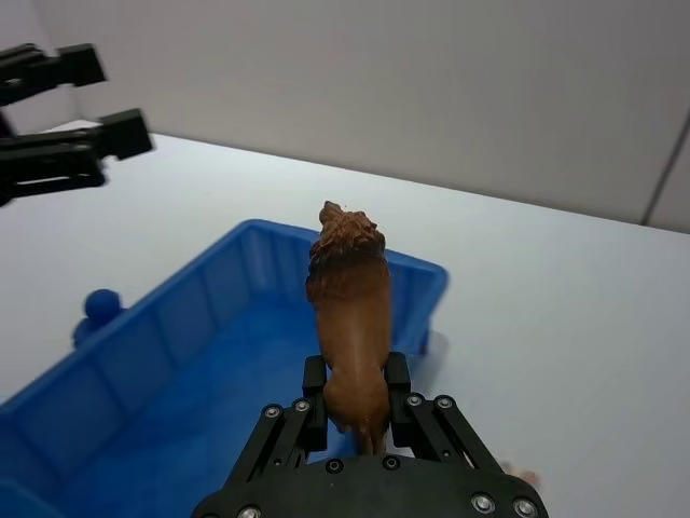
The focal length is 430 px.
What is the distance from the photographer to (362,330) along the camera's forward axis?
6.21 inches

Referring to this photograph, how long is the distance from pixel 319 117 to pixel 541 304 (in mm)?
373

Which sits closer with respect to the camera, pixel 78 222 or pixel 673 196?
pixel 673 196

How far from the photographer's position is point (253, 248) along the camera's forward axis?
0.362 m

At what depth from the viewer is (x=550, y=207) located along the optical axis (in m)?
0.496

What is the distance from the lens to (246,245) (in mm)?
355

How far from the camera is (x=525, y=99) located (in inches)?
17.61

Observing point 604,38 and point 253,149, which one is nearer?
point 604,38

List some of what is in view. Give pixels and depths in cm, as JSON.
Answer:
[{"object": "brown doll", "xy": [347, 292], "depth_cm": 16.0}]

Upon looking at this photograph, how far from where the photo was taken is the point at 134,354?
0.914 ft

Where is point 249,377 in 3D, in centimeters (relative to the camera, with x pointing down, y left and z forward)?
(8.7, 7.0, 31.4)

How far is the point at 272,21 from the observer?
0.530m

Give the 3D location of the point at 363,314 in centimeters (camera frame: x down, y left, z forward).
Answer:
(2.1, -0.7, 15.9)

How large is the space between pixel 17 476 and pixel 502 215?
465mm

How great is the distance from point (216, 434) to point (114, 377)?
0.244ft

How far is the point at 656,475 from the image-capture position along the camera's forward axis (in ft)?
0.814

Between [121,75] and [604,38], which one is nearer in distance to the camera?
[604,38]

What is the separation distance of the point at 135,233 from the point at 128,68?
1.187 ft
